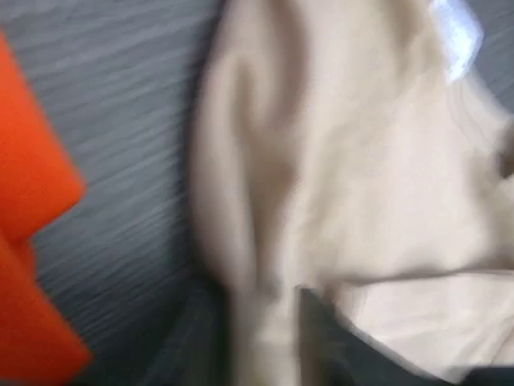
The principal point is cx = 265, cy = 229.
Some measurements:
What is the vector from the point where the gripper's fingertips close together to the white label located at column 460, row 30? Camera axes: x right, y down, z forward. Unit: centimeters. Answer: [9.6, -11.3, 8.8]
